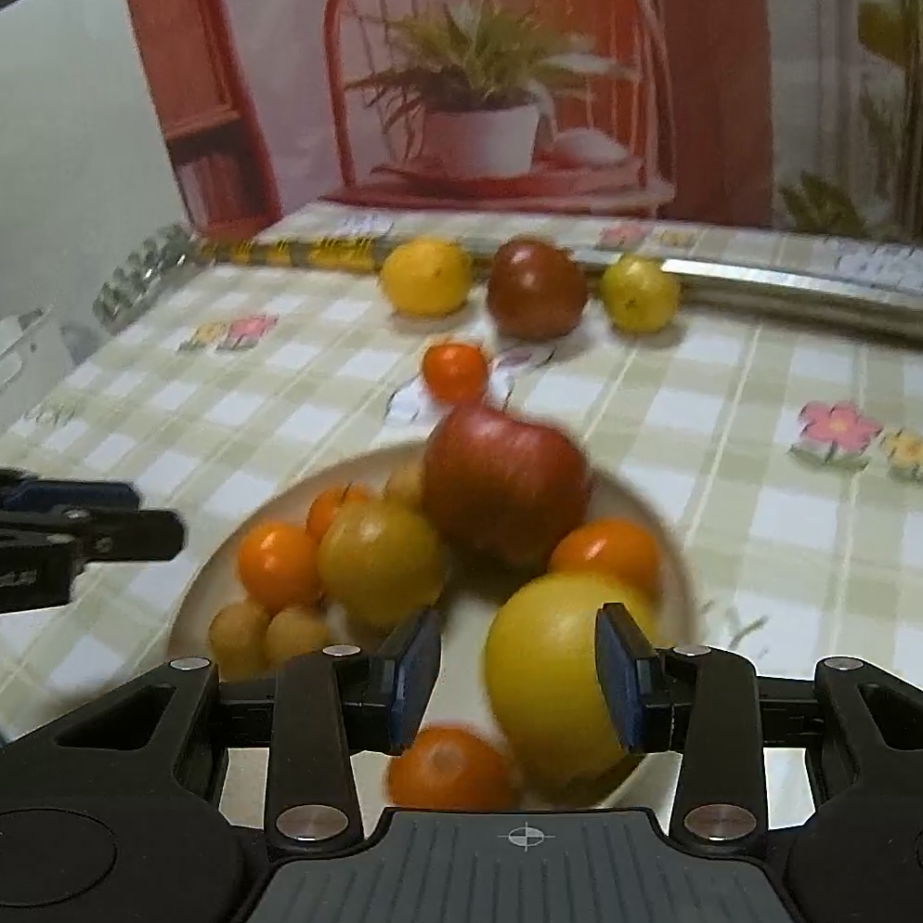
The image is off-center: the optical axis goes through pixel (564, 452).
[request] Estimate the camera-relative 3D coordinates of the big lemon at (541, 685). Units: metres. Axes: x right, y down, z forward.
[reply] (0.006, 0.062, 0.184)
